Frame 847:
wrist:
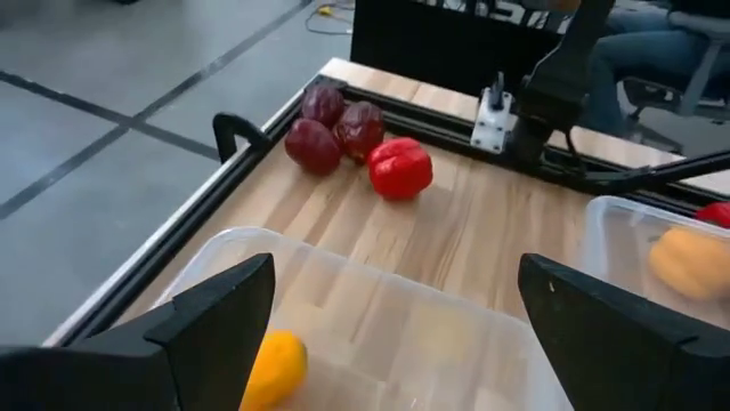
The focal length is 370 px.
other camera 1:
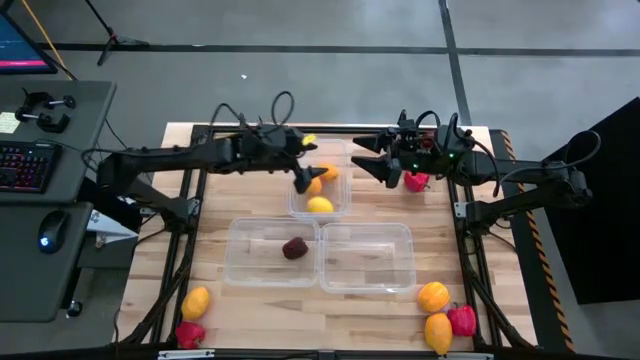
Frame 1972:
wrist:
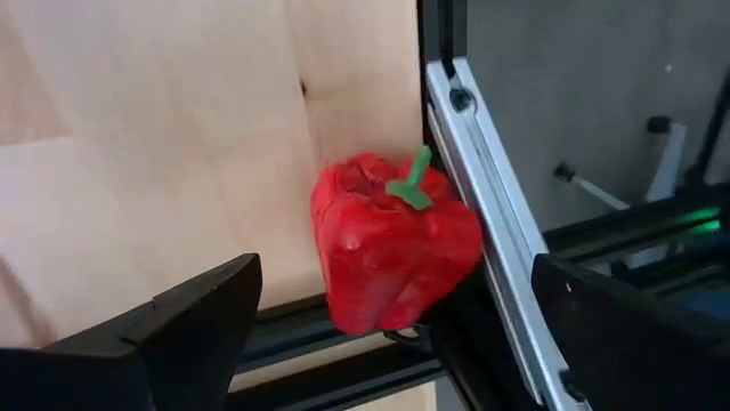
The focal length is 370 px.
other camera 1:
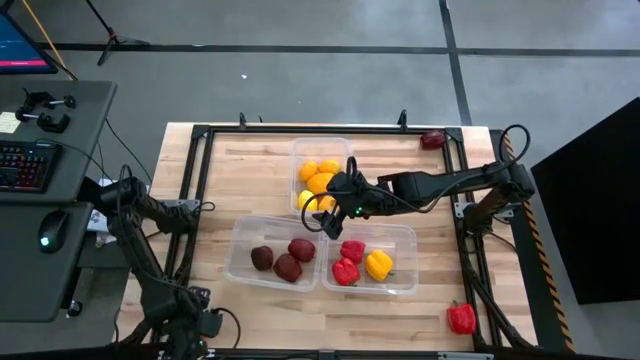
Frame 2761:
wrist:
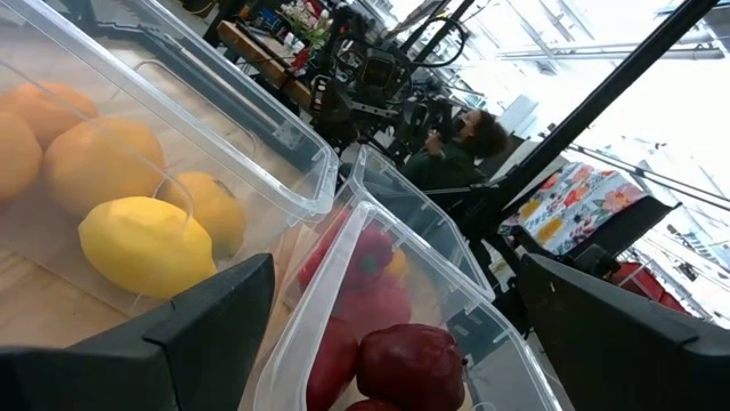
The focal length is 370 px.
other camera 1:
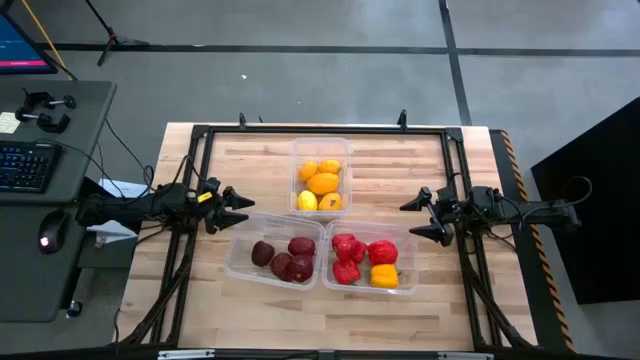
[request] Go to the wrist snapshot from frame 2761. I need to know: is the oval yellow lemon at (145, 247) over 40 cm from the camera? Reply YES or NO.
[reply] NO
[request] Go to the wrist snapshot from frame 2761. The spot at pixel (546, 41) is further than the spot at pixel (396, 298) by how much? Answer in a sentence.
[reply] The offset in depth of the spot at pixel (546, 41) relative to the spot at pixel (396, 298) is 448.3 cm.
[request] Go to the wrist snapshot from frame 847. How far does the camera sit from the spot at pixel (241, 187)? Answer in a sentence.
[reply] The distance from the camera to the spot at pixel (241, 187) is 51.1 cm.
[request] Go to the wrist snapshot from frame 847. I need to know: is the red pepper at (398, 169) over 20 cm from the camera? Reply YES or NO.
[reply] YES
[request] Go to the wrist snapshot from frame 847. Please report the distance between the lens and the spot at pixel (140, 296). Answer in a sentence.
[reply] Measured from the camera, the spot at pixel (140, 296) is 39.3 cm away.
